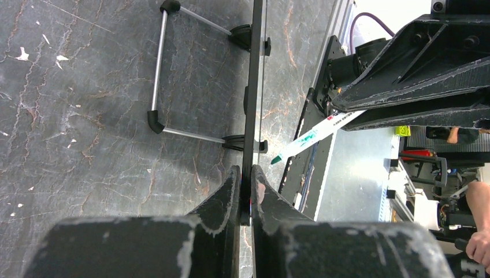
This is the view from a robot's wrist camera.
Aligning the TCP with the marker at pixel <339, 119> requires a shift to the right.
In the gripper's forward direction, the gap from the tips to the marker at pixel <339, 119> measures 30 millimetres.
